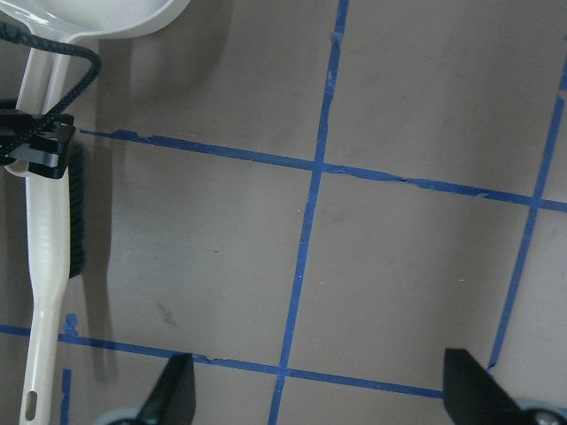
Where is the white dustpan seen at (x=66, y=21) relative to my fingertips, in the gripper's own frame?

left: 8.6 inches, up: 8.3 inches and forward: 9.7 inches

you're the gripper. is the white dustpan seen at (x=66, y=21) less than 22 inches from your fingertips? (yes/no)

yes

